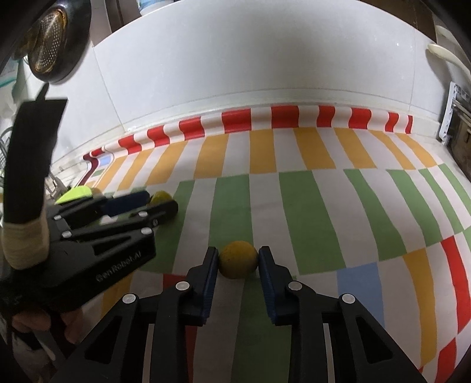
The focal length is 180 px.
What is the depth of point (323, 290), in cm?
10.7
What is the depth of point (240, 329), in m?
0.100
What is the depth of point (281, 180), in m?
0.188
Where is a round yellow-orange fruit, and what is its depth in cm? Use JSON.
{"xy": [237, 259], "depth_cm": 10.4}
